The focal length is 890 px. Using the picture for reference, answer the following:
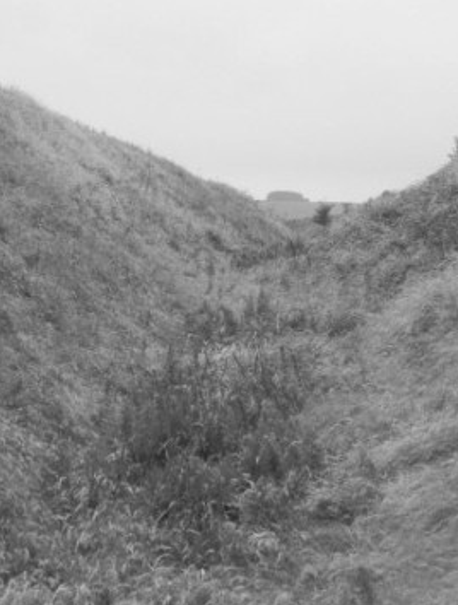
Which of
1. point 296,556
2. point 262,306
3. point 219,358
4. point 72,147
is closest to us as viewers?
point 296,556

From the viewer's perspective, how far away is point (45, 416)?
35.3ft

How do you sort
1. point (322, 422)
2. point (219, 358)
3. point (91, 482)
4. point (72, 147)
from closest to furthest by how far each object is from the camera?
point (91, 482) < point (322, 422) < point (219, 358) < point (72, 147)

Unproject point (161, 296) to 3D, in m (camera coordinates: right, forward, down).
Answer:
(-1.37, 18.53, -0.12)

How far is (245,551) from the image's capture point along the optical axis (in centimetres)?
755

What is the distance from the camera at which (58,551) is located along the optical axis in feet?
25.2

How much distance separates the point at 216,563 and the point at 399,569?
5.05 ft

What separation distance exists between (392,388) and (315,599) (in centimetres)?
478

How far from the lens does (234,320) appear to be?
54.4 ft

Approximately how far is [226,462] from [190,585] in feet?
7.26

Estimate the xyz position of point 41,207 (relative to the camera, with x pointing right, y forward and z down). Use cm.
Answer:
(-391, 1911, -200)

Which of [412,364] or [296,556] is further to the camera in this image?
[412,364]

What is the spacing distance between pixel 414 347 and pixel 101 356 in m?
4.68

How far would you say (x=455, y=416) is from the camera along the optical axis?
30.0 ft

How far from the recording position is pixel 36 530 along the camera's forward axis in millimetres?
8054

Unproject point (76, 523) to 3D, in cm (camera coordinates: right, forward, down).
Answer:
(-137, 821, 200)

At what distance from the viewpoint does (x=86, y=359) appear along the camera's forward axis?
43.1 feet

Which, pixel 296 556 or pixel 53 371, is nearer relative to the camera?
pixel 296 556

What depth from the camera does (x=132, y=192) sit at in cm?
2725

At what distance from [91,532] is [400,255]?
10989mm

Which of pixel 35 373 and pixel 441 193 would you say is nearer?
pixel 35 373

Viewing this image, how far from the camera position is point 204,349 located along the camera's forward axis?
45.8 feet

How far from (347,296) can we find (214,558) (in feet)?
31.7
